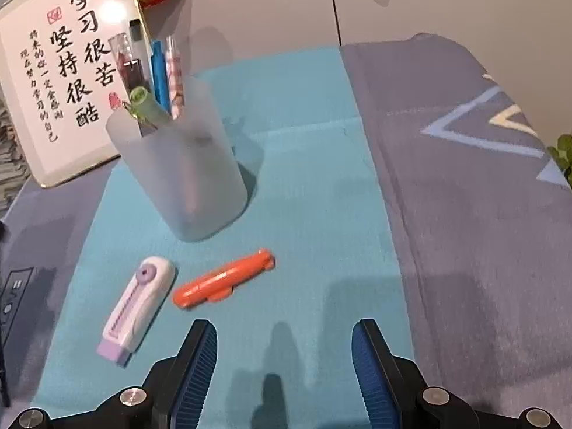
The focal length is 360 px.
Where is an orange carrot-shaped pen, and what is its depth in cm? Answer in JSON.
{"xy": [216, 285], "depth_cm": 21.8}
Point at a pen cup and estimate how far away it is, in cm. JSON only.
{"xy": [187, 169], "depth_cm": 21.2}
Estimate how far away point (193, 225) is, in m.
0.245
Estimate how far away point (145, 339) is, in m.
0.212
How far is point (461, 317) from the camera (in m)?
0.178
